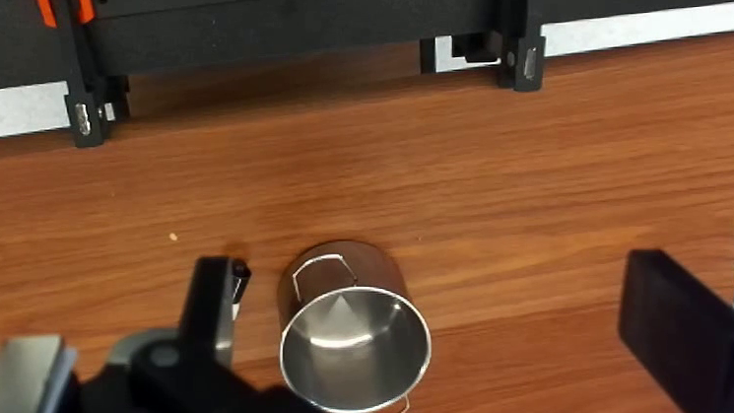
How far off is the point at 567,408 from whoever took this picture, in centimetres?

58 centimetres.

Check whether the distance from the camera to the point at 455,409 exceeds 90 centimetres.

No.

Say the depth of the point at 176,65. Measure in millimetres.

436 millimetres.

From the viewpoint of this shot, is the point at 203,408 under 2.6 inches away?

No.

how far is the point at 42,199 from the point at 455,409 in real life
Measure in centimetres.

34 centimetres.

